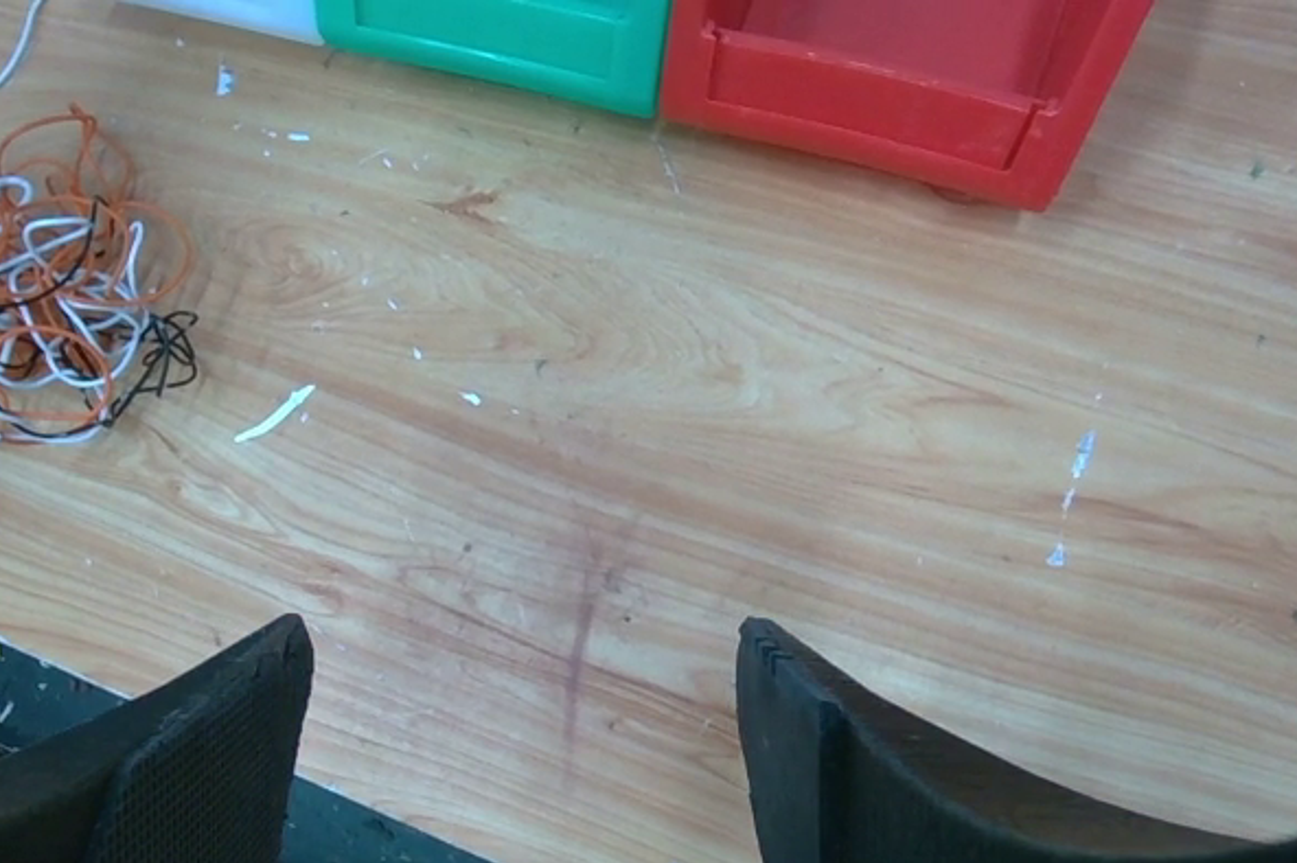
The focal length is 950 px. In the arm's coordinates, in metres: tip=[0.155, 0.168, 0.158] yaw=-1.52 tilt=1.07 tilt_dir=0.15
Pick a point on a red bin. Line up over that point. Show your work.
Red bin: at (930, 88)
Going straight down, the gripper lands at: (634, 674)
Offset right in the picture ~ 0.091 m
Offset up in the picture ~ 0.160 m
Picture right, in the arm's axes = (cos(yaw), sin(yaw)) = (cos(-1.52), sin(-1.52)) = (0.051, -0.999)
Picture up, in the arm's axes = (-sin(yaw), cos(yaw)) = (0.999, 0.051)
Move = offset right * picture right + offset up * picture up = 0.091 * (0.051, -0.999) + 0.160 * (0.999, 0.051) = (0.164, -0.083) m
New position = tip + move = (0.155, 0.168) + (0.164, -0.083) = (0.319, 0.085) m
Length of the move = sqrt(0.164**2 + (-0.083)**2) = 0.184 m
Lined up before moving (within 0.02 m)? 0.184 >= 0.02, so no
